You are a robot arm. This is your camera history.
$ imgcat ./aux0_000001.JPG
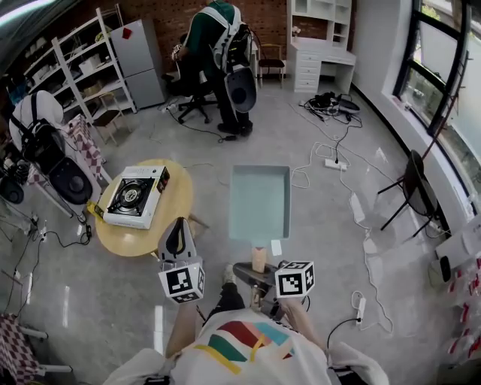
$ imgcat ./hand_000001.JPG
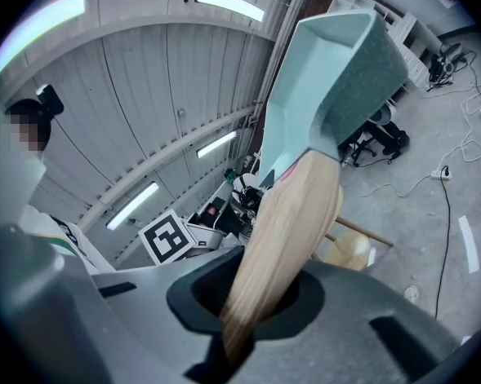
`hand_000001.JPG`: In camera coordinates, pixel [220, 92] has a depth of two hundred fourteen centimetres.
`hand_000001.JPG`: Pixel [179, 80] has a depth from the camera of one hundred thirty-six centimetres.
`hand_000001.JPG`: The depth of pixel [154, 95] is one hundred twenty-six centimetres.
